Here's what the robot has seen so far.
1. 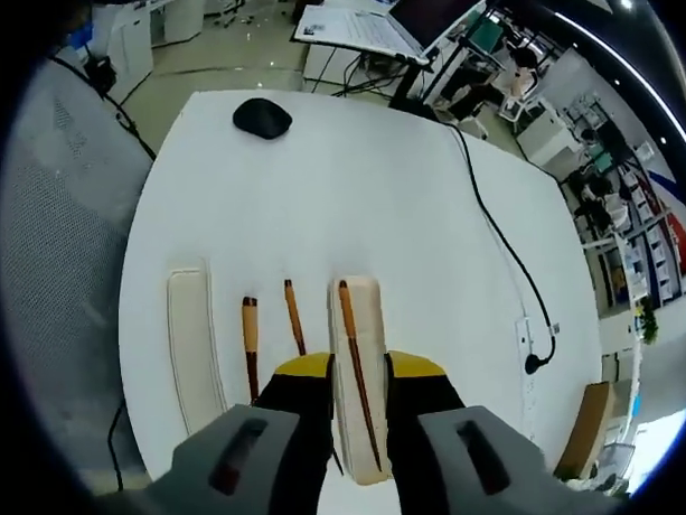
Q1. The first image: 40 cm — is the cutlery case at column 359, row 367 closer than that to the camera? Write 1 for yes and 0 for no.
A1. 1

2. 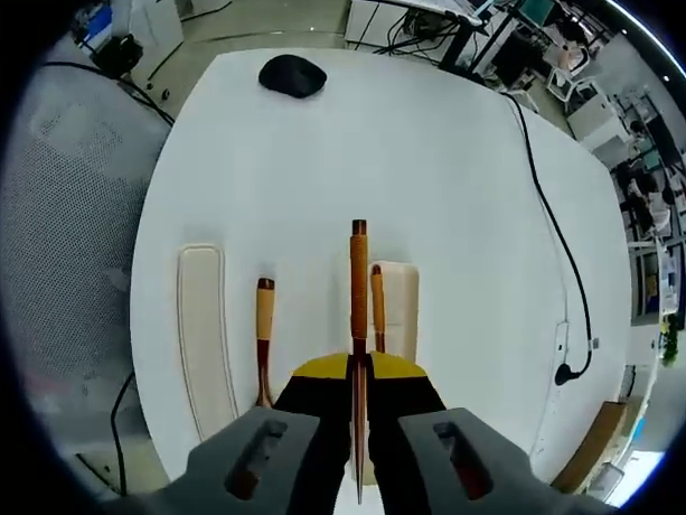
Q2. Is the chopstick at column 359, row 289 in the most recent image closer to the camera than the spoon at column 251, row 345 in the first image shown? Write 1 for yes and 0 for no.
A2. 1

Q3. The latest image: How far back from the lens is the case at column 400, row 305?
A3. around 21.2 cm

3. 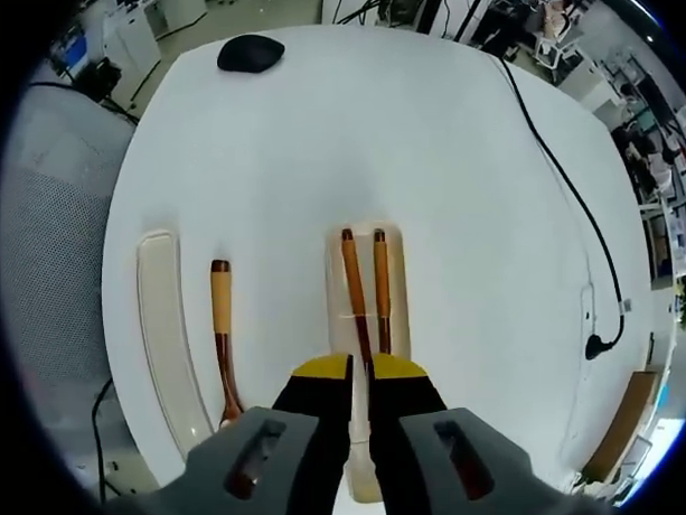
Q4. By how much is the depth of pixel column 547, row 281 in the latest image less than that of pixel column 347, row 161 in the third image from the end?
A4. 15.1 cm

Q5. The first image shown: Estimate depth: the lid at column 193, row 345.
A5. around 19.9 cm

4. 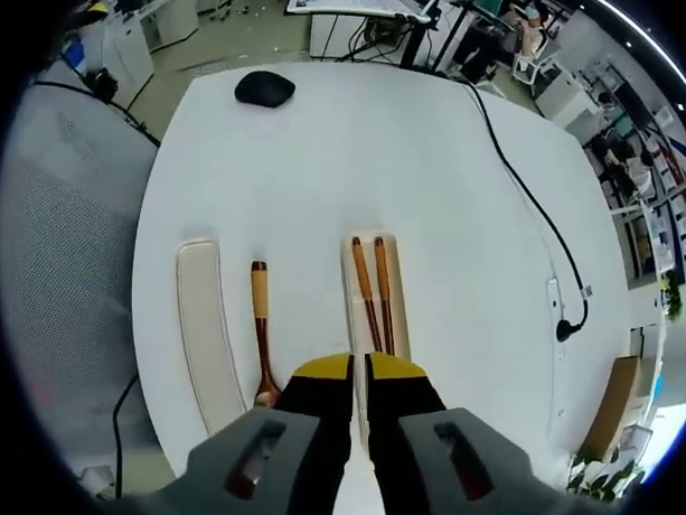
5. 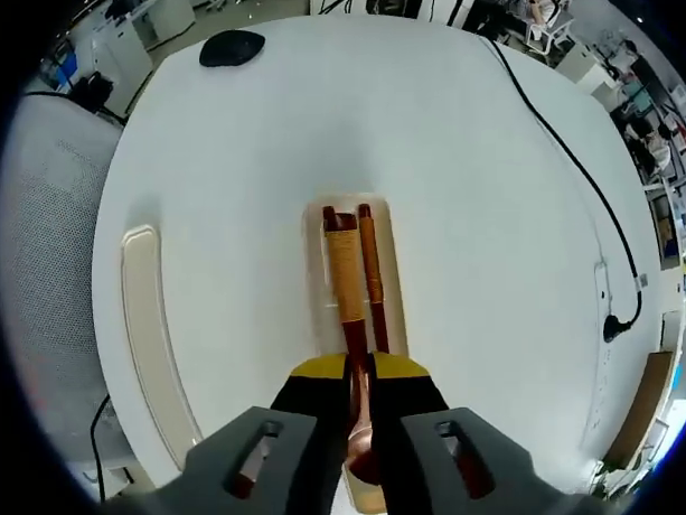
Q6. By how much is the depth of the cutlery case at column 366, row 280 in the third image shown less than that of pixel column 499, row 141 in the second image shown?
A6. 11.7 cm

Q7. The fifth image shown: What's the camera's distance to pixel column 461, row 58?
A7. around 21.0 cm

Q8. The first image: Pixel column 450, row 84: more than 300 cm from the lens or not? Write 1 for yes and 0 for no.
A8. 0

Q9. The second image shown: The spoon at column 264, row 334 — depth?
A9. around 19.9 cm

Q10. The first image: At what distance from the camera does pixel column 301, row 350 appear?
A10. around 23.0 cm

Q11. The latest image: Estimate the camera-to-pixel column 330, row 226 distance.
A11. around 12.0 cm

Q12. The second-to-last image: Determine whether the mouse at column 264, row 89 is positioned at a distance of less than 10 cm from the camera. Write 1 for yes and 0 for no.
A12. 0

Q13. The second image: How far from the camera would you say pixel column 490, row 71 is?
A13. around 128.7 cm

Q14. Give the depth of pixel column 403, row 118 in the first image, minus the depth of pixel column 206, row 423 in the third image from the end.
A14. 28.1 cm

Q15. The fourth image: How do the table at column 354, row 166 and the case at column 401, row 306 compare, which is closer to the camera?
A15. the case

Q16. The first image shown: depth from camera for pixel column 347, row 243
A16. around 28.8 cm

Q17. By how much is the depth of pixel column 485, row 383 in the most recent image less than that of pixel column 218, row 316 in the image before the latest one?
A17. 7.0 cm

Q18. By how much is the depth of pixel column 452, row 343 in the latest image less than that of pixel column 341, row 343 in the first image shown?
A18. 9.3 cm

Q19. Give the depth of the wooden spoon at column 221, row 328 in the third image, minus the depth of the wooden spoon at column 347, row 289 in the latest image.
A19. 3.9 cm

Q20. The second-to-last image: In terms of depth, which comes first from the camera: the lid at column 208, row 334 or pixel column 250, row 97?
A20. the lid at column 208, row 334

